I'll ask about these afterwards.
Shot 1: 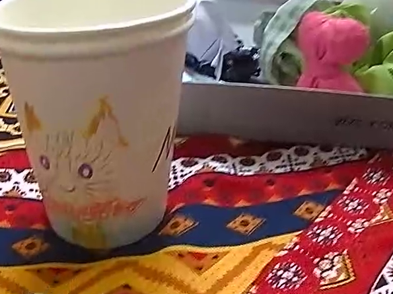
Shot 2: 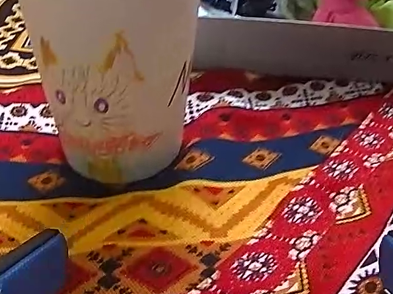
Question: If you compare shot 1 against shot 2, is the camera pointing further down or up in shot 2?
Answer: Down.

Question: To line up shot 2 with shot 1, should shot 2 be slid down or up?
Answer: Down.

